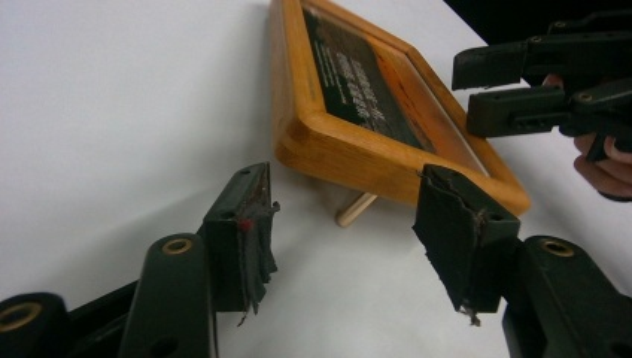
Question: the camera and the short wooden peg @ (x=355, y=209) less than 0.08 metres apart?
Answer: Nope.

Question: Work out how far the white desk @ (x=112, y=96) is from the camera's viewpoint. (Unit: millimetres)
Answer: About 150 millimetres.

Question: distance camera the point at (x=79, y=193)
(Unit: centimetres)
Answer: About 12.3 centimetres.

